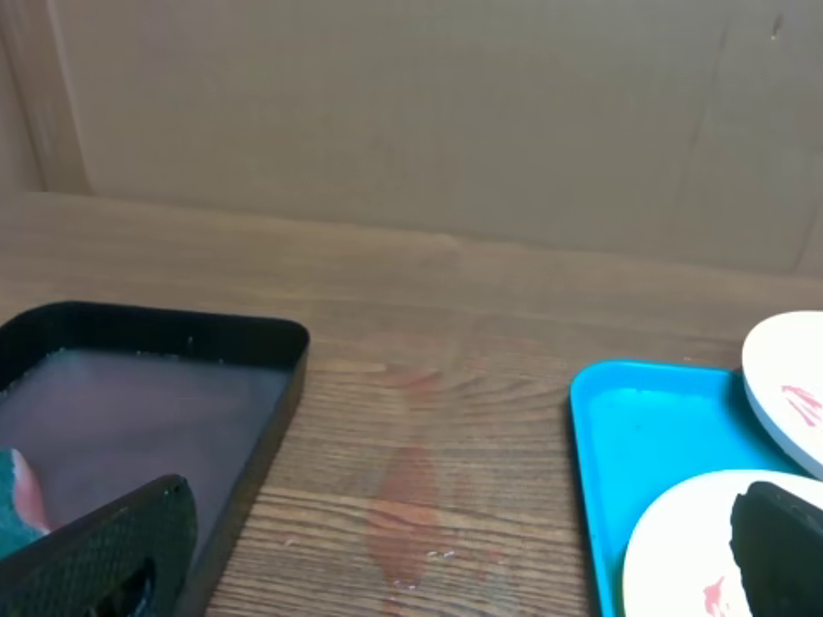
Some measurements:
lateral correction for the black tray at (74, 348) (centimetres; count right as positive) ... -26.8
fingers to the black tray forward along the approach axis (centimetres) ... 25.7
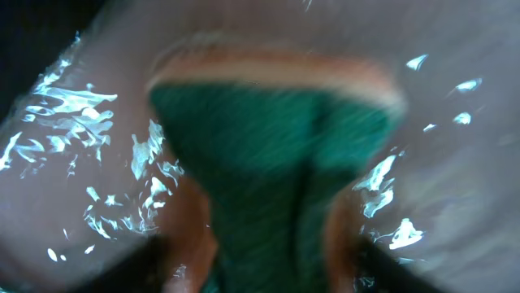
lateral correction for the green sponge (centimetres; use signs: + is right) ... 0.5
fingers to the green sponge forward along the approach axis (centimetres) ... 0.5
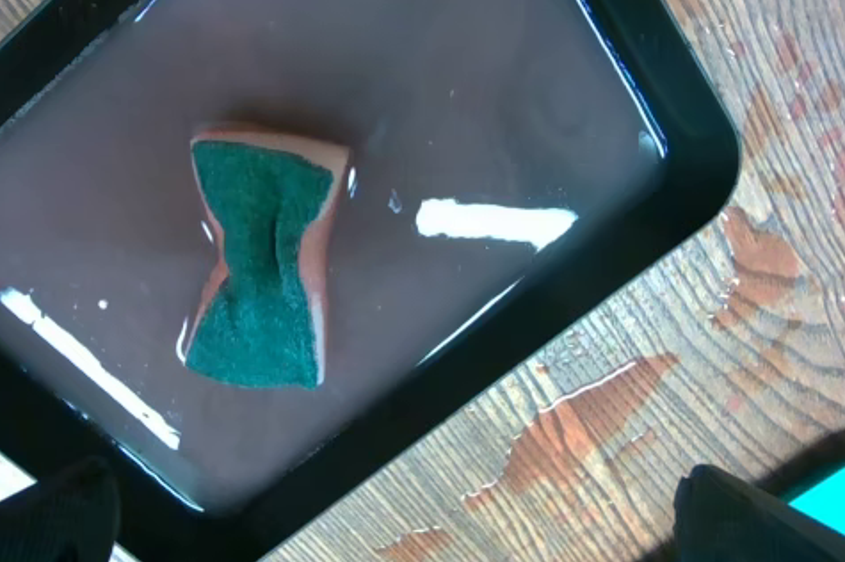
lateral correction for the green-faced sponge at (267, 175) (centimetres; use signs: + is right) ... -4.4
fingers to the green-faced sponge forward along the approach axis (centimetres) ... 12.4
